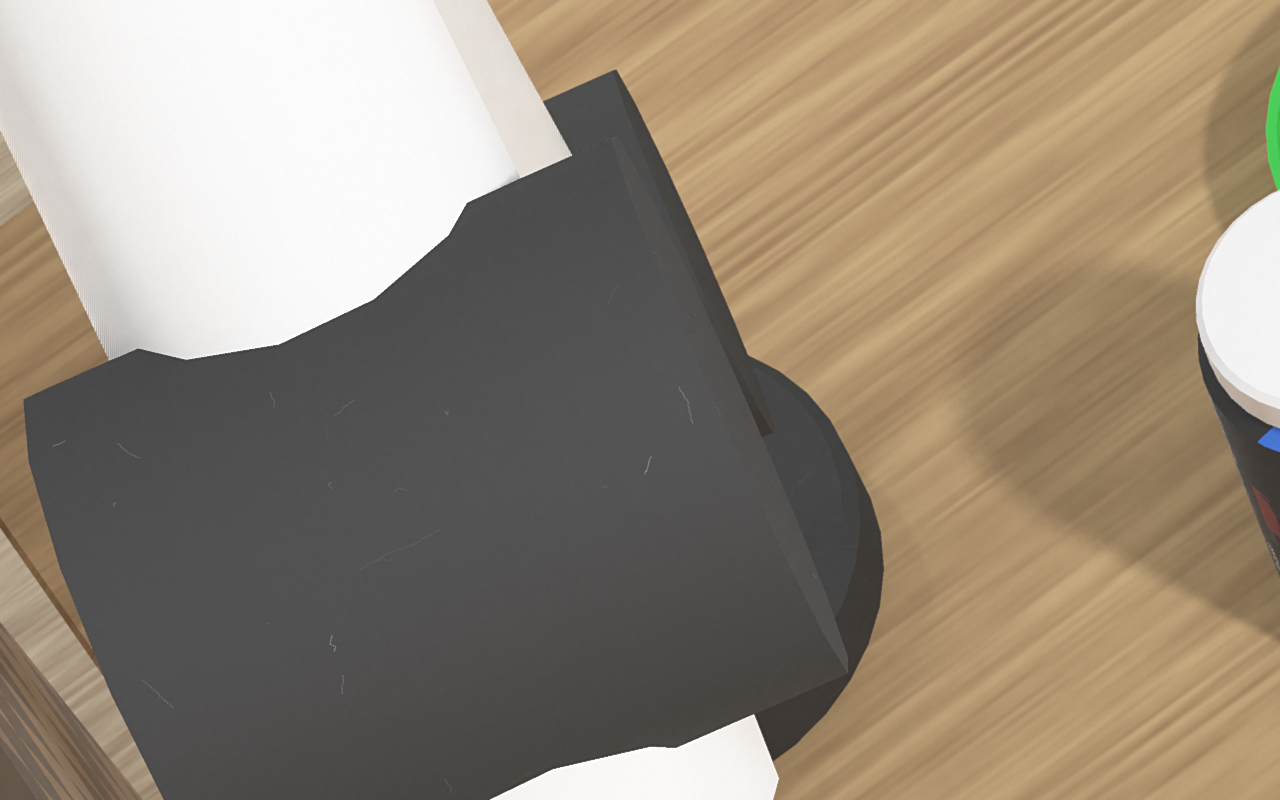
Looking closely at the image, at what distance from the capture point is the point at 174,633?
36.52 inches

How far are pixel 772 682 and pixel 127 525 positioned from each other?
0.117 metres

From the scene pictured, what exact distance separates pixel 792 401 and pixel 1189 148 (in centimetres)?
14.7

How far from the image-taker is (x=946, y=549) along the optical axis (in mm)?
1539

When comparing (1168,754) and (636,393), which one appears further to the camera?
(1168,754)

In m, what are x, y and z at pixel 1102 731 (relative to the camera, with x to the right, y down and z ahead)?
(0.128, 0.092, 1.495)

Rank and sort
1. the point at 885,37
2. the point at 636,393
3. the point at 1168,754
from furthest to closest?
the point at 885,37 → the point at 1168,754 → the point at 636,393

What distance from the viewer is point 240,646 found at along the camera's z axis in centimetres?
92.7

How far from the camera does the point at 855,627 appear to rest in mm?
1515

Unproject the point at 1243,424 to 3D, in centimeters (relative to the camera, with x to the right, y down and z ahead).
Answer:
(15.4, 0.6, 138.0)

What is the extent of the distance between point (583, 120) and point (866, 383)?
203 mm

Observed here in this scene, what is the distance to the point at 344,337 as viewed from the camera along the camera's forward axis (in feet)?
3.084

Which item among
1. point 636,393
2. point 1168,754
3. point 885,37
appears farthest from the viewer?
point 885,37

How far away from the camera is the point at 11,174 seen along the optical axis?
2.757 metres

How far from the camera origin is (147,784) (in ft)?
8.345

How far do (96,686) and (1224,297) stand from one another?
1280 mm

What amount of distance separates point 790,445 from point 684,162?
5.44 inches

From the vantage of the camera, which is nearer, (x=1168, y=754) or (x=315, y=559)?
(x=315, y=559)

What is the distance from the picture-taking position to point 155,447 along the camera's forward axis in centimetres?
93.9

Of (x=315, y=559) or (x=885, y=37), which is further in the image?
(x=885, y=37)

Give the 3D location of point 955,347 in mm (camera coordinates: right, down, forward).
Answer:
(92, -15, 1573)

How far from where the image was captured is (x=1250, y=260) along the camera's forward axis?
1.382m

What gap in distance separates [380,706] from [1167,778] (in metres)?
0.584
